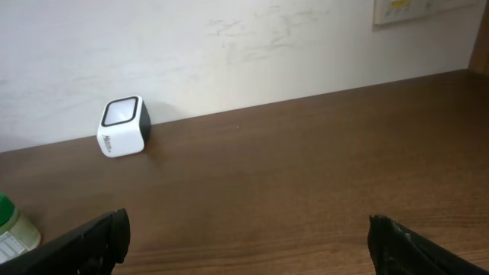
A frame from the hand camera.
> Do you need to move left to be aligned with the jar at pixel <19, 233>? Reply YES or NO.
YES.
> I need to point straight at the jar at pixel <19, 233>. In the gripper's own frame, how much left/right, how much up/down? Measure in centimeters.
28.2 to the left / 16.9 down
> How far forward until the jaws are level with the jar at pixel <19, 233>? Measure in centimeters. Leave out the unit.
15.8
